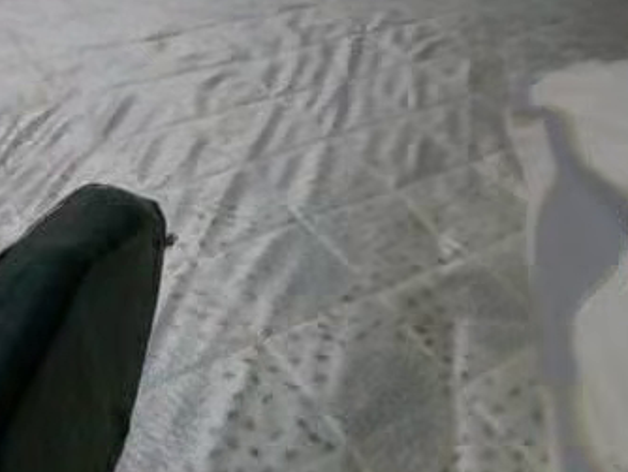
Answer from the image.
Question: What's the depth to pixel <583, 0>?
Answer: 1054 mm

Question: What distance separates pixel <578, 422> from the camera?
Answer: 411 mm

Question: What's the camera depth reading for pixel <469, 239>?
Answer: 657 mm

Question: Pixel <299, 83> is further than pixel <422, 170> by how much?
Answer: 115 mm

